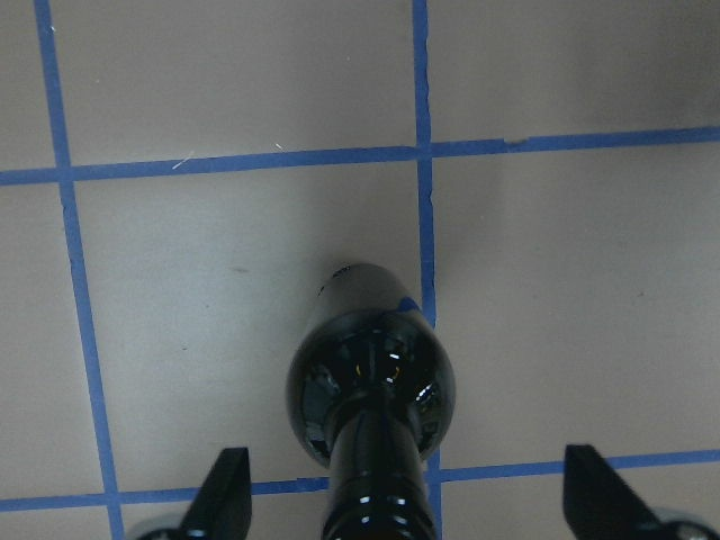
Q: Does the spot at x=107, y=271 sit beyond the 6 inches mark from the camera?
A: Yes
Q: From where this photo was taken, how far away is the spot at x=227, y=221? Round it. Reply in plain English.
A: Looks like 14 inches.
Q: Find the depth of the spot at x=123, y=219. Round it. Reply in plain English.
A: Somewhere near 14 inches.
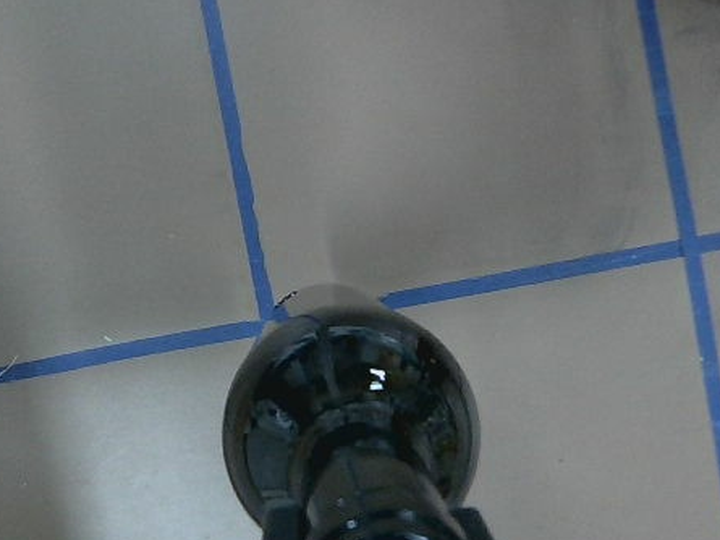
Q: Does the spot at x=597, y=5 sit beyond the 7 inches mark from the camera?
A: Yes
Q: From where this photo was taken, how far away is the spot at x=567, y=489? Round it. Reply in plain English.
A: Looks like 17 inches.
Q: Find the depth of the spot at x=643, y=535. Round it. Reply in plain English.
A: Somewhere near 17 inches.
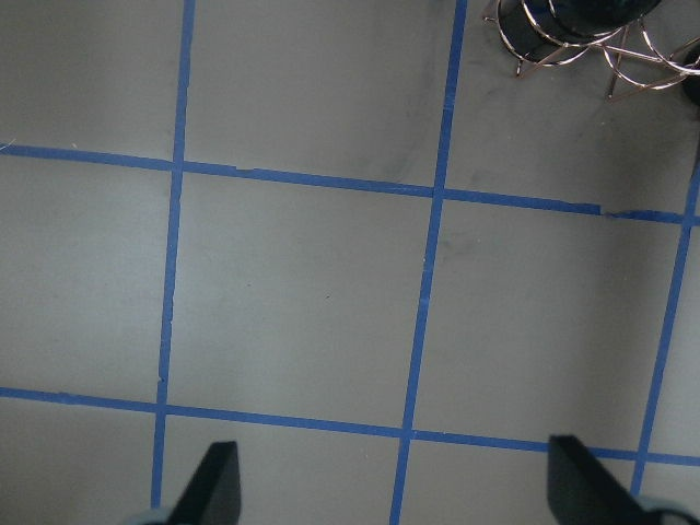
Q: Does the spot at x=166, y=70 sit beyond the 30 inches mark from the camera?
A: No
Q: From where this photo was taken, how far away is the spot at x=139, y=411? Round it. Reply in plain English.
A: Looks like 20 inches.
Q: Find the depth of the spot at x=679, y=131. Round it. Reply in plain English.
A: Somewhere near 18 inches.
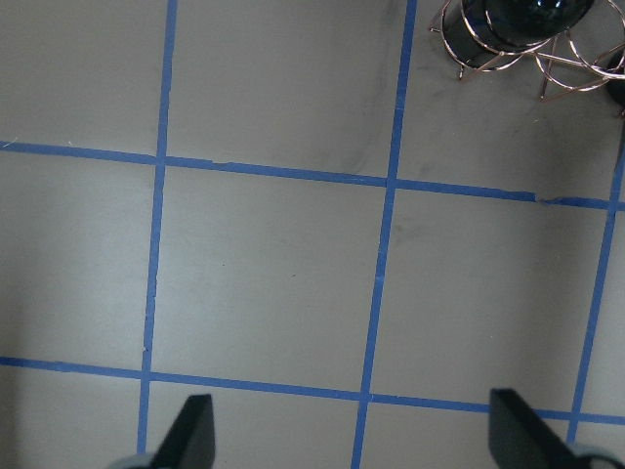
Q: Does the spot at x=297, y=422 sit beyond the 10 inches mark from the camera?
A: Yes
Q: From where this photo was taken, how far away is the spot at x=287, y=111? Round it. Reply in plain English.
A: Looks like 18 inches.
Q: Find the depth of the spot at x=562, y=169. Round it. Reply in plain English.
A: Somewhere near 19 inches.
